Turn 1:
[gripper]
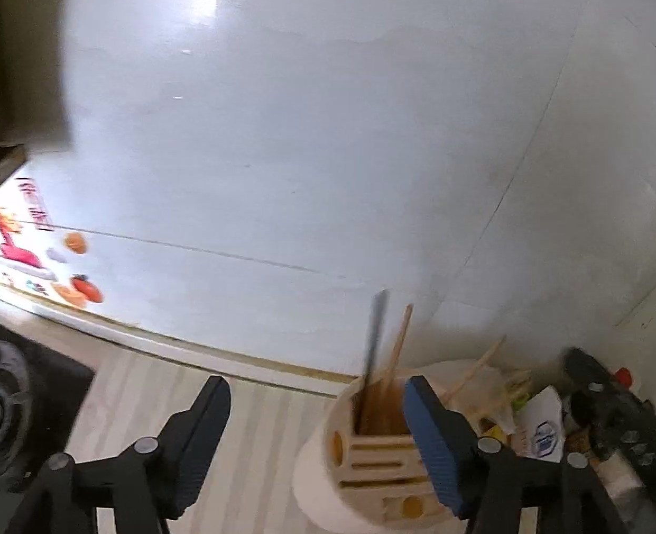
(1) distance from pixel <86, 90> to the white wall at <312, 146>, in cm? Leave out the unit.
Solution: 18.2
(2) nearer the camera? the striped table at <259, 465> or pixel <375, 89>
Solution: pixel <375, 89>
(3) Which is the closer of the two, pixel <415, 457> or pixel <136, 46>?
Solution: pixel <136, 46>
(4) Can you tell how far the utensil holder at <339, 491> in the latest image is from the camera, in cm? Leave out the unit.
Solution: 18.7
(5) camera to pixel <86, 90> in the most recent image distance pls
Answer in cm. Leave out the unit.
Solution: 17.0
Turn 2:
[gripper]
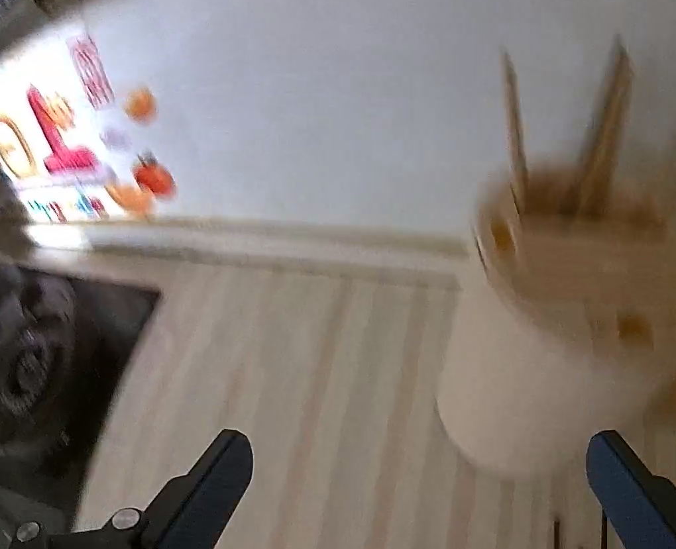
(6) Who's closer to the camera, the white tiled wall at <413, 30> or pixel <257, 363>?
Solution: white tiled wall at <413, 30>
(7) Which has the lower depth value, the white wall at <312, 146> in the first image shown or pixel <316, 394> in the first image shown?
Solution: white wall at <312, 146> in the first image shown
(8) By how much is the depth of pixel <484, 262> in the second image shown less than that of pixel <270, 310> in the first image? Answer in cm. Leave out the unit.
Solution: 16.1
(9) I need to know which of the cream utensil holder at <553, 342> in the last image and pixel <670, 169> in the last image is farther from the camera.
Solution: pixel <670, 169> in the last image
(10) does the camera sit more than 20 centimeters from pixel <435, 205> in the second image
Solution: yes
